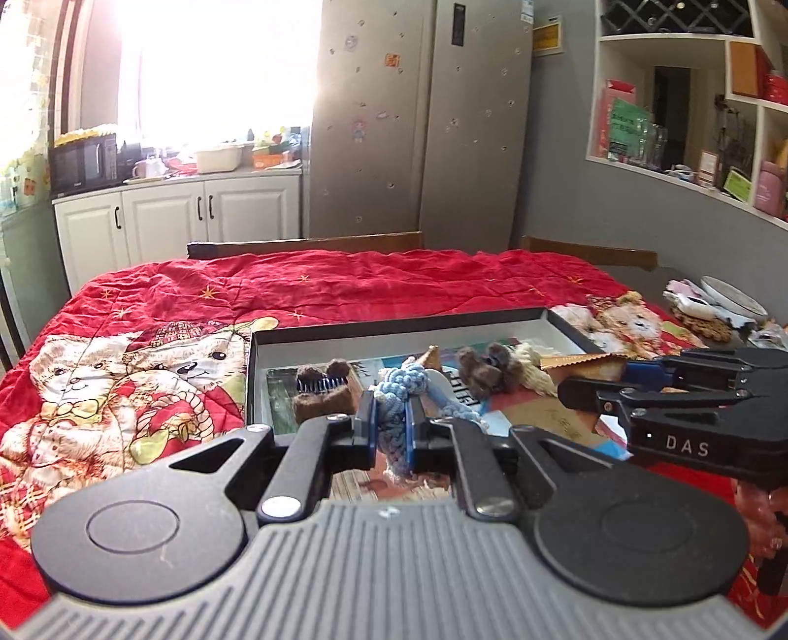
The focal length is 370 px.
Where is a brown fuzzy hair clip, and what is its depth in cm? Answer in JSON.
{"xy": [496, 372], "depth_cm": 29.0}
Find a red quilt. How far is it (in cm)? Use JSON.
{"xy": [132, 376], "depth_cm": 28.6}
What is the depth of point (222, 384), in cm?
29.5
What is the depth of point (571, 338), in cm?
35.8
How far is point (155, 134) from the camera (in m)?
1.623
